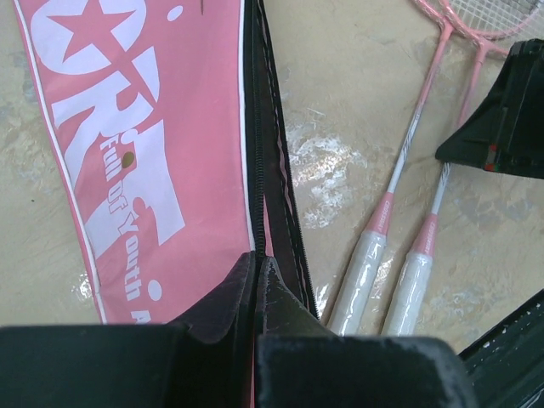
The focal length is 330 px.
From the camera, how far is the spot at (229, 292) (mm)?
roughly 98 mm
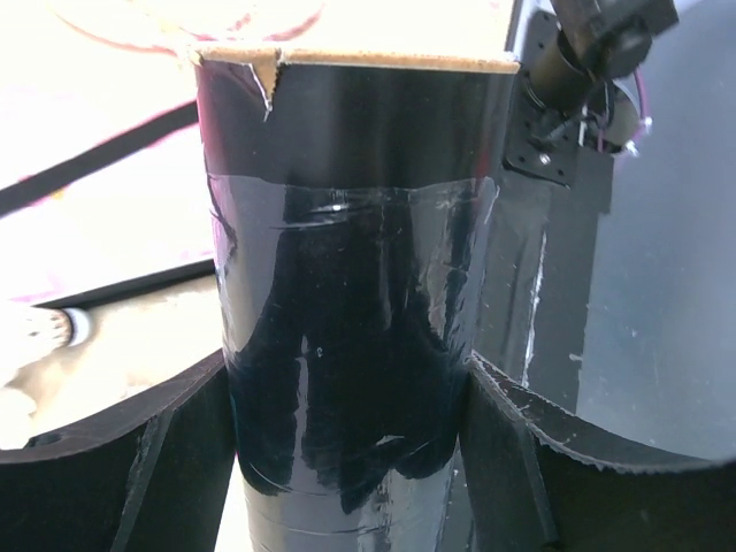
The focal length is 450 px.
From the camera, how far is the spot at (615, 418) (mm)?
roughly 370 mm
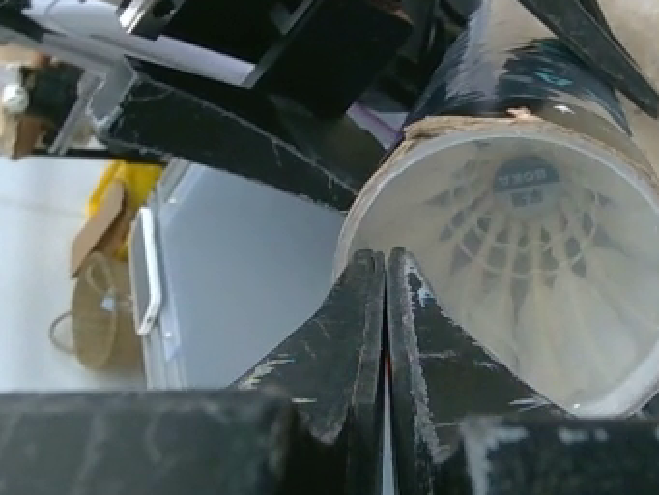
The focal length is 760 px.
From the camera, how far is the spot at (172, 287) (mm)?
roughly 892 mm
